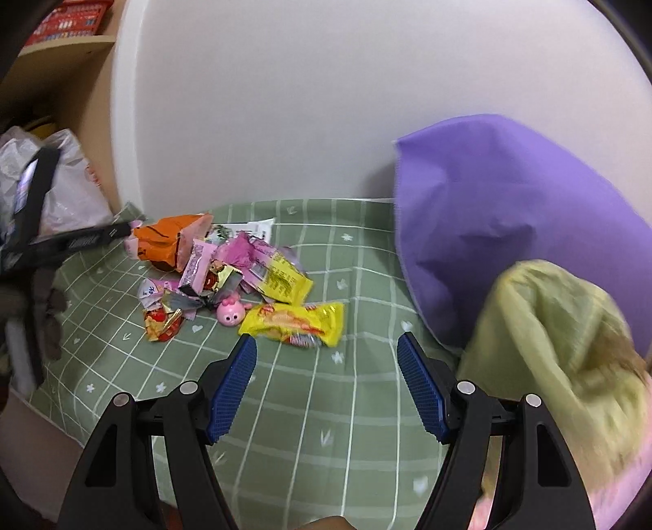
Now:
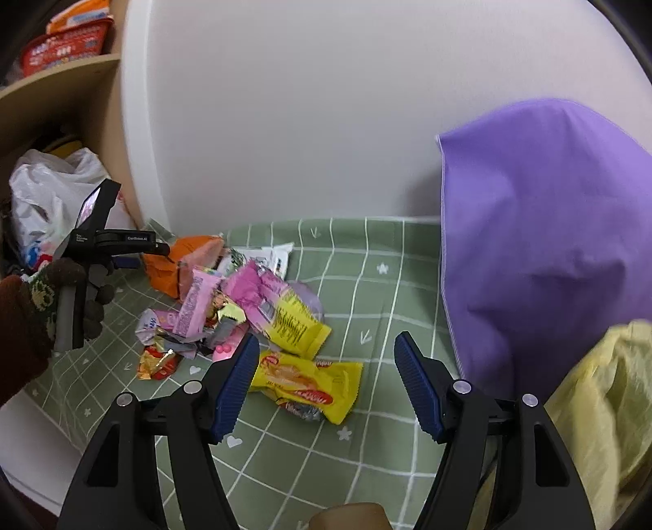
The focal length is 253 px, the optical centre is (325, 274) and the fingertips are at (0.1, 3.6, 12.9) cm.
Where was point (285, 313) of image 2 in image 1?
[277, 270]
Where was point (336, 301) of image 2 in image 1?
[314, 261]
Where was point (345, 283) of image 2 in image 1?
[319, 248]
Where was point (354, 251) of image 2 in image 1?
[323, 224]
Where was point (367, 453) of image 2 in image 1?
[360, 367]
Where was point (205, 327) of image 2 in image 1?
[204, 289]
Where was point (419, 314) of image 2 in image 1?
[379, 267]
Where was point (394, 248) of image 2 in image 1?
[355, 221]
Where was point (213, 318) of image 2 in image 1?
[209, 281]
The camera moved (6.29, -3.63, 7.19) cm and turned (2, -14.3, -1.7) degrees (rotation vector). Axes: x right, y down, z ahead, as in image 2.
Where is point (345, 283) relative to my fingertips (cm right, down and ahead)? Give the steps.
Match in image 1: (319, 248)
Lens distortion: small
Corrected for the turn = (319, 248) rotated by (-2, 14.3, 1.7) degrees = (384, 257)
Parallax in x = 384 - 345 = 39 px
Pixels from centre = 384 - 325 = 59 px
Depth = (focal length * move right - pixels from centre * move ahead) / parallax = (253 * 6.29 - 59 * 7.19) / 39 = (1591.37 - 424.21) / 39 = 1167.16 / 39 = 29.9 cm
Right of the camera = (x - centre x) * depth / focal length = (345 - 325) * 29.9 / 253 = 2.4 cm
Down from the camera = (y - centre y) * depth / focal length = (283 - 274) * 29.9 / 253 = 1.1 cm
Offset = (right, down, depth) - fingertips = (2.4, 1.1, 29.9) - (0.1, 3.6, 12.9) = (2.3, -2.5, 17.0) cm
Would closing now pinch that exact spot? no
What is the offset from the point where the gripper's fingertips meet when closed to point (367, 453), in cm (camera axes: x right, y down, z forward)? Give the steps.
Match in image 1: (360, 367)
Lens distortion: too large to triangulate
Depth by eye: about 17.8 cm
Right of the camera: about 3.7 cm
Down from the camera: about 15.6 cm
Offset = (right, down, depth) - fingertips = (3.7, 15.6, 17.8) - (0.1, 3.6, 12.9) = (3.6, 12.0, 4.9) cm
Would closing now pinch that exact spot? no
